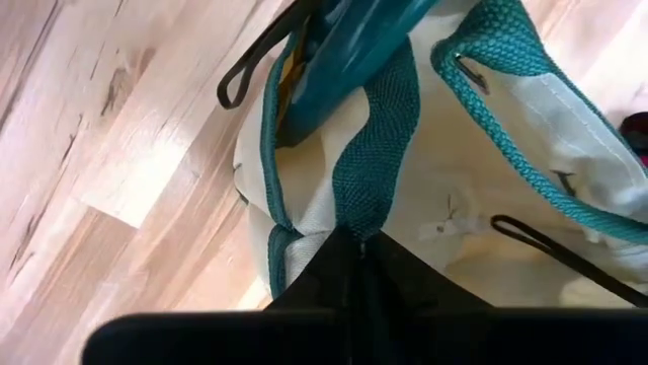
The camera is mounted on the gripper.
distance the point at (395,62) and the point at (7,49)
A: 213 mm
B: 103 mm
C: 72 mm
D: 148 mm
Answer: A
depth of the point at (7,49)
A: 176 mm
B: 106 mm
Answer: A
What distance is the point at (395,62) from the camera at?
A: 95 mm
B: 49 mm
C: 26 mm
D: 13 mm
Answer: A
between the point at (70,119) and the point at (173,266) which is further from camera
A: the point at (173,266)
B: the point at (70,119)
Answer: A
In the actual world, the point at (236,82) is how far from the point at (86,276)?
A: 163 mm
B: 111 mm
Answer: A
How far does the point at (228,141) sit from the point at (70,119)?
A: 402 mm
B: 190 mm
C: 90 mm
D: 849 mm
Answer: C
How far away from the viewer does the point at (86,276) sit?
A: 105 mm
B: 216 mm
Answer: B
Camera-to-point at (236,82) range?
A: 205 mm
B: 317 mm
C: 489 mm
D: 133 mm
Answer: A
